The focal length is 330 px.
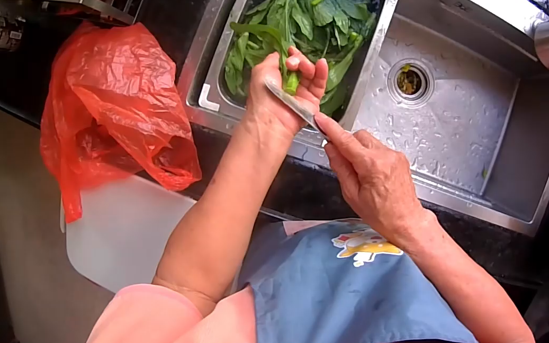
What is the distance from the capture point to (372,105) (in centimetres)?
71.2

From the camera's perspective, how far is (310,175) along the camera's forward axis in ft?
1.721

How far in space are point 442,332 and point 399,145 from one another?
1.960ft

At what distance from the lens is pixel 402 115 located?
709mm

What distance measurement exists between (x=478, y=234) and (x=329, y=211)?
0.951ft

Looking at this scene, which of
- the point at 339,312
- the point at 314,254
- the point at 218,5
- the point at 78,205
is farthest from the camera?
the point at 78,205

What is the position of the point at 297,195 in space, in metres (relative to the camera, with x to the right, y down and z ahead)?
(0.038, 0.039, 0.532)

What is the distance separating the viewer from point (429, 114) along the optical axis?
0.702 m

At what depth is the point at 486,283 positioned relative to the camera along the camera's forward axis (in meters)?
0.310

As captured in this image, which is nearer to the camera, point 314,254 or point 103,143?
point 314,254

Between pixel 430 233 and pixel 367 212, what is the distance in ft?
0.258

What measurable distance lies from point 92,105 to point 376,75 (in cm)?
58.5

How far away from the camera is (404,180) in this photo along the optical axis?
13.27 inches

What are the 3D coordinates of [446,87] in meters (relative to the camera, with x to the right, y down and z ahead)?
(0.407, -0.205, 0.685)

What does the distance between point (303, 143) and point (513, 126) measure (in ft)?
1.930

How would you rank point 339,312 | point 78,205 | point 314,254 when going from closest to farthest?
point 339,312 < point 314,254 < point 78,205

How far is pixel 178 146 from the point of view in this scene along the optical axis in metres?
0.522

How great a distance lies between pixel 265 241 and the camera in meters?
0.480

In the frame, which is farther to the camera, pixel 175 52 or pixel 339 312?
pixel 175 52

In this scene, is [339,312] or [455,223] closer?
[339,312]

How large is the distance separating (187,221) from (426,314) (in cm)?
27.0

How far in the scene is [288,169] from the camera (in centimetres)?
52.2

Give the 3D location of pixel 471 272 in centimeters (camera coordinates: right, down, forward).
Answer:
(22.4, 12.1, 31.5)
